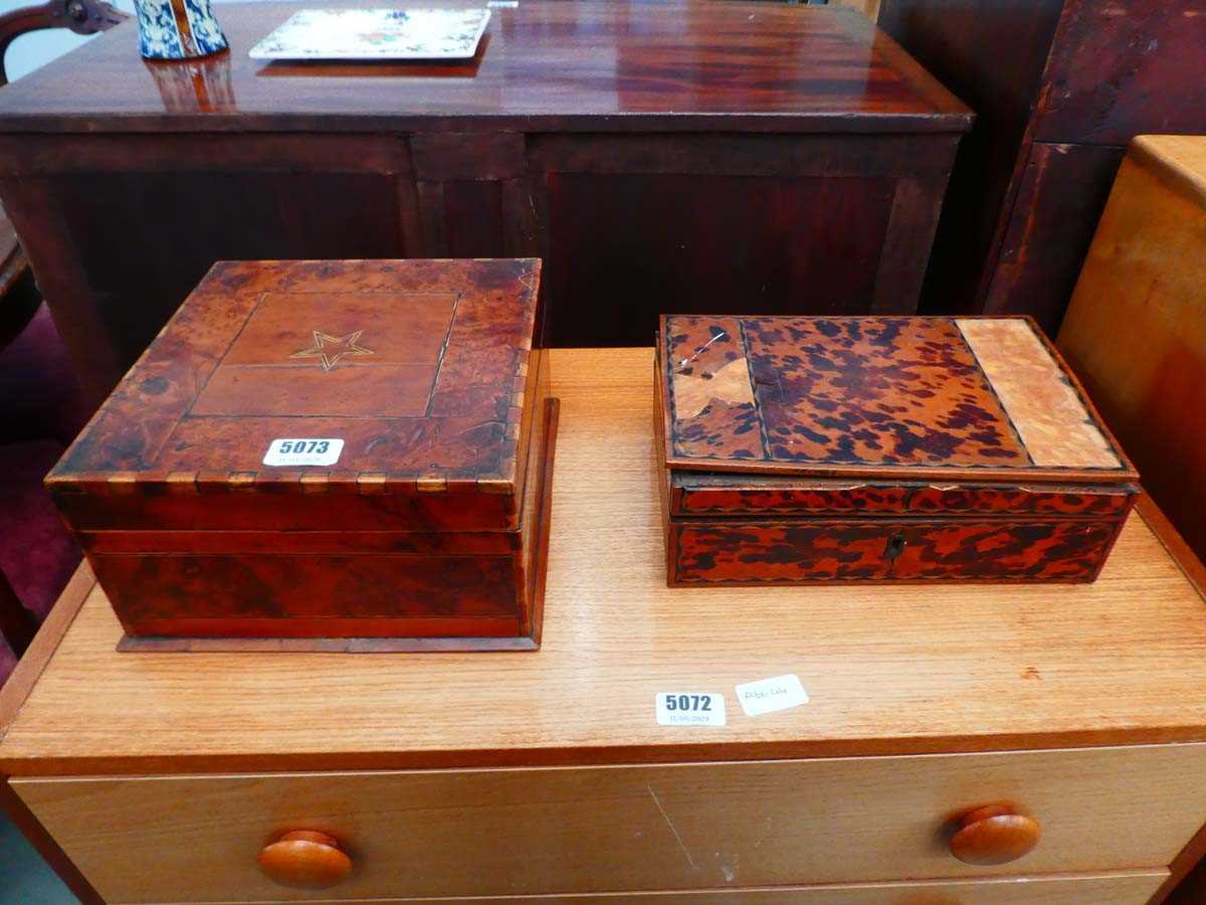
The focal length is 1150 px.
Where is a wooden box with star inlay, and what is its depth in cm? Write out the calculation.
Location: (328, 463)
Opposite edges: (71, 524), (556, 408)
Apparent size = √((556 − 71)² + (524 − 408)²) = 499 px
Actual size ≈ 29.9 cm
Depth = focal length × actual size / apparent size = 1150 × 29.9 / 499 = 68.9 cm
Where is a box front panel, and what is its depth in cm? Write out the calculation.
Location: (887, 551)
Opposite edges: (670, 551), (1109, 548)
Apparent size = √((1109 − 670)² + (551 − 548)²) = 439 px
Actual size ≈ 28.1 cm
Depth = focal length × actual size / apparent size = 1150 × 28.1 / 439 = 73.6 cm
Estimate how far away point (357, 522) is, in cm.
65.6
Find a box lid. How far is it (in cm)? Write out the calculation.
Location: (326, 382)
Opposite edges: (50, 473), (529, 346)
Apparent size = √((529 − 50)² + (473 − 346)²) = 496 px
Actual size ≈ 30.1 cm
Depth = focal length × actual size / apparent size = 1150 × 30.1 / 496 = 69.8 cm
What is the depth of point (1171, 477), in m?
0.825
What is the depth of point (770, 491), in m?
0.698
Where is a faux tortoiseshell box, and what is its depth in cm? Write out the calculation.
Location: (880, 453)
Opposite edges: (659, 434), (1134, 475)
Apparent size = √((1134 − 659)² + (475 − 434)²) = 477 px
Actual size ≈ 30.3 cm
Depth = focal length × actual size / apparent size = 1150 × 30.3 / 477 = 73.1 cm
